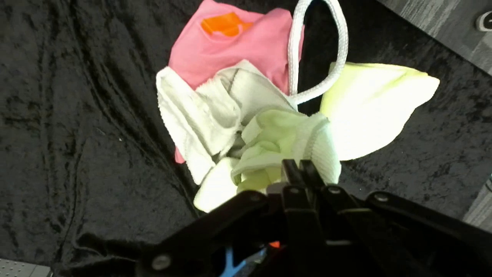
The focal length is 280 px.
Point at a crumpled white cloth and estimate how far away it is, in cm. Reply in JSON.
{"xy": [199, 111], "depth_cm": 36.9}
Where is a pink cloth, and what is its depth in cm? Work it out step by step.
Location: (238, 49)
Edge pixels: (174, 43), (287, 49)
Span in the image = sqrt((287 - 174)**2 + (49 - 43)**2) = 113 px
Physical span ~ 14.3 cm
Distance = focal length * physical span / span in the image = 280 * 14.3 / 113 = 35.4 cm
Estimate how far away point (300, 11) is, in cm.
35.4
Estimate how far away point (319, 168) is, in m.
0.161
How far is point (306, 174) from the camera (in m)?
0.153
